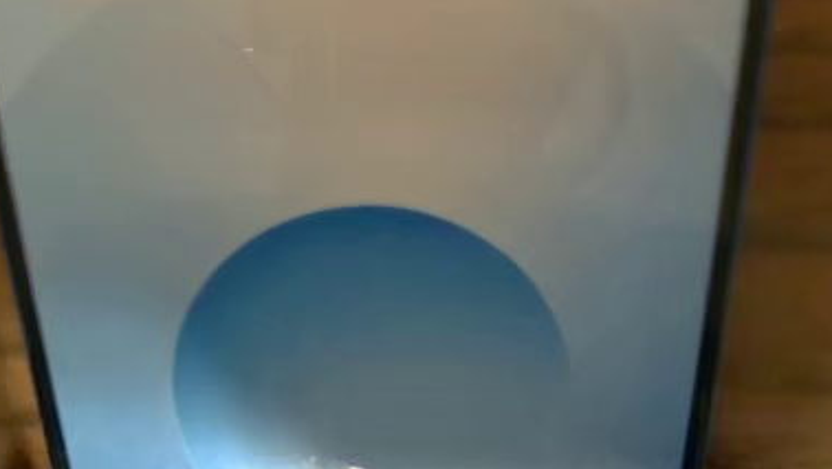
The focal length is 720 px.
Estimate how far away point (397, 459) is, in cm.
8.1
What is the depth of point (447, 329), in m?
0.075
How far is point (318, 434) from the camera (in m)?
0.080
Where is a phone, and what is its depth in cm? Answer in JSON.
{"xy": [366, 120], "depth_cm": 6.8}
